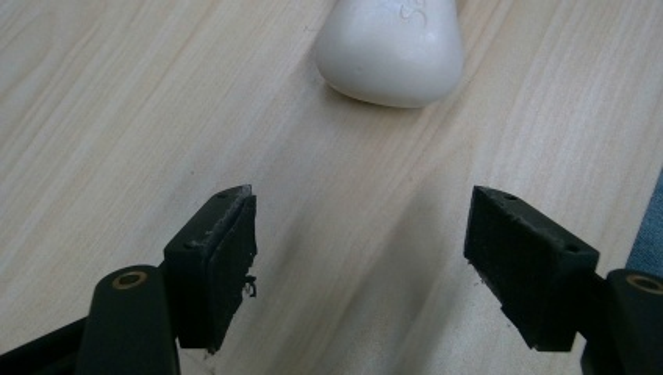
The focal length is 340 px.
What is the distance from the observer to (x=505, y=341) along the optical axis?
119 mm

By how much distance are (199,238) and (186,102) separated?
88 mm

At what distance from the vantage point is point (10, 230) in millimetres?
130

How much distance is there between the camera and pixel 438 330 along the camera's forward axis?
120 millimetres

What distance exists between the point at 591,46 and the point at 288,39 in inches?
4.97

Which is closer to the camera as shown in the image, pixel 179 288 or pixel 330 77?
pixel 179 288

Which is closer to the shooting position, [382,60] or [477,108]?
[382,60]

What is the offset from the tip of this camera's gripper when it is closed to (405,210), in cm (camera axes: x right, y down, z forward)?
(1.8, 0.1, 1.5)

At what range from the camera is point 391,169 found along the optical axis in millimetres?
131

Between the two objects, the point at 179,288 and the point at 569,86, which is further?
the point at 569,86

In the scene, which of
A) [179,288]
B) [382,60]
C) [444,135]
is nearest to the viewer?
[179,288]

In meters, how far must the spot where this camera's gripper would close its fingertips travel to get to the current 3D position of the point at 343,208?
0.016

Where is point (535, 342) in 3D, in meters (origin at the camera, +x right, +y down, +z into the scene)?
(0.043, 0.033, 0.072)

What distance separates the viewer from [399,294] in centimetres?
12.3

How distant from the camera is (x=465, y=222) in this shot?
0.128 m

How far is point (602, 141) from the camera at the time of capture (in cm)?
13.2

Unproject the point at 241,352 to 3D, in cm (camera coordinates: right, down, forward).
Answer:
(-3.2, 5.9, 12.0)

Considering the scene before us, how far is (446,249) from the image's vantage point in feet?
0.411

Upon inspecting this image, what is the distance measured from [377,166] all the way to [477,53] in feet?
0.211

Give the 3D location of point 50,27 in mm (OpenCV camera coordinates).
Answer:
(-122, -70, 147)

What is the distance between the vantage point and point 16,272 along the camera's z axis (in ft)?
0.417

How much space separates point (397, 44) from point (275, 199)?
70mm

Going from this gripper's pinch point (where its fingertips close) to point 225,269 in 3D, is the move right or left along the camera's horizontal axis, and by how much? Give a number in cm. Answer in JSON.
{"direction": "left", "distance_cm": 3.3}

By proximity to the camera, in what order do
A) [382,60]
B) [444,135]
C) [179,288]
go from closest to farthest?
[179,288], [382,60], [444,135]

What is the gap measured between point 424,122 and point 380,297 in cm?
6.9

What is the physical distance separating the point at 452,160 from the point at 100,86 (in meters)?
0.147

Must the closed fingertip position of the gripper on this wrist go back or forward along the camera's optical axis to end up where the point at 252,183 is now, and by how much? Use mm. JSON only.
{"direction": "forward", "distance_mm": 18}
